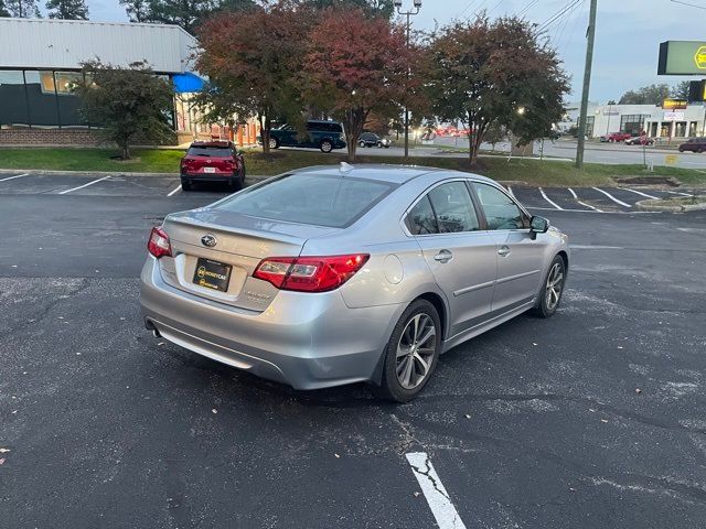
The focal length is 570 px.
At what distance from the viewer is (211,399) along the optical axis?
3.83 meters

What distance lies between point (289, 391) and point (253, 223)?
1.22 meters

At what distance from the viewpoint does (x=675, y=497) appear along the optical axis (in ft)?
9.80

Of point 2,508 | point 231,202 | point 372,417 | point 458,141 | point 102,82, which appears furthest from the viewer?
point 458,141

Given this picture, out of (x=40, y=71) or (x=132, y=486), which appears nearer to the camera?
(x=132, y=486)

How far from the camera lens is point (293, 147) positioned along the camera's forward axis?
37312 millimetres

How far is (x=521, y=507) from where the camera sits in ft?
9.39

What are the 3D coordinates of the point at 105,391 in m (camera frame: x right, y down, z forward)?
(-1.70, 0.87, 3.88)

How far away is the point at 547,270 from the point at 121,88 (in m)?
19.8

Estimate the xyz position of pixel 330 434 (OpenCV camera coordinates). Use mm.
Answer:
(-139, 1047, 3473)

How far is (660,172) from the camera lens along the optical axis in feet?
89.6

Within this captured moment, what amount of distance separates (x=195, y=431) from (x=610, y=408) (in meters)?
2.82

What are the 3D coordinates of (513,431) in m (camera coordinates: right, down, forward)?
(1.02, 1.06, 3.59)

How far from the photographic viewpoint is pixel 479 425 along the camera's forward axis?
143 inches

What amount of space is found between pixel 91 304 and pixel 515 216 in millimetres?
4273

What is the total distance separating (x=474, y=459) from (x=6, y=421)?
2839mm

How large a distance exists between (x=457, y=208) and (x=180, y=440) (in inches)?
105

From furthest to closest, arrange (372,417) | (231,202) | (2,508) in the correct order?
1. (231,202)
2. (372,417)
3. (2,508)

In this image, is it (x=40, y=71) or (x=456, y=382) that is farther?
(x=40, y=71)

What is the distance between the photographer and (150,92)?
21.4 meters

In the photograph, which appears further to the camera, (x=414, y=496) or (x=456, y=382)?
(x=456, y=382)

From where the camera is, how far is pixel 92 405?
3701mm

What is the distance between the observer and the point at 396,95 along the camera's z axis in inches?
798
